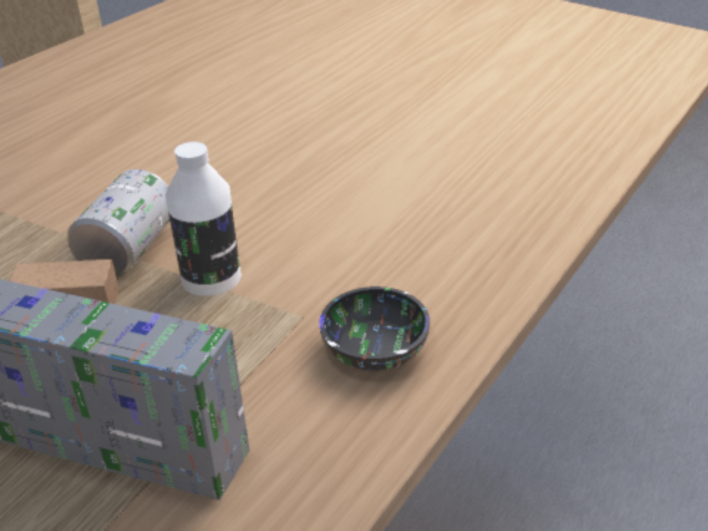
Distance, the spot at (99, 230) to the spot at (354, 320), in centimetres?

28

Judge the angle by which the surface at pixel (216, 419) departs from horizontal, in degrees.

90

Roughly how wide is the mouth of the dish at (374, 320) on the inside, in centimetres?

10

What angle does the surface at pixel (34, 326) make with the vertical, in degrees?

90

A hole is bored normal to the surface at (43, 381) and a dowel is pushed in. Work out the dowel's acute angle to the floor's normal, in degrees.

90

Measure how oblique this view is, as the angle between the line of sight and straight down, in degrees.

53

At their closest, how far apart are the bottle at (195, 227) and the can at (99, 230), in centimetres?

4

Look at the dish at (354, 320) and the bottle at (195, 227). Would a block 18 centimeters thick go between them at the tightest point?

Nope

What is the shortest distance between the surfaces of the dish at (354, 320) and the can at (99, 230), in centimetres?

22

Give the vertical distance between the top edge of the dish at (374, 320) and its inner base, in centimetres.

3

